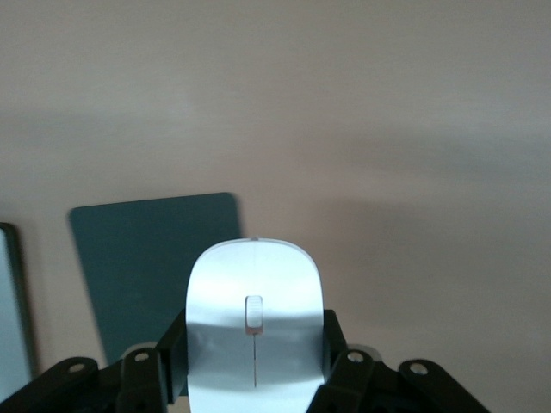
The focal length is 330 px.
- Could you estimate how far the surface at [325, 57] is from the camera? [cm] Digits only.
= 26.6
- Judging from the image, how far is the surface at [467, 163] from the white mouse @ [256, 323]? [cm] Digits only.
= 23.6
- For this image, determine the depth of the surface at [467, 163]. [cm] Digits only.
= 27.6
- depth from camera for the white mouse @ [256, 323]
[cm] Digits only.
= 13.0
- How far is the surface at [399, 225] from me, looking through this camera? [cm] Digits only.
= 29.2
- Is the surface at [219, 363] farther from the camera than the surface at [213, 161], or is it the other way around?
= surface at [213, 161]
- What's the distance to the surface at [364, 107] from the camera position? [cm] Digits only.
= 27.2
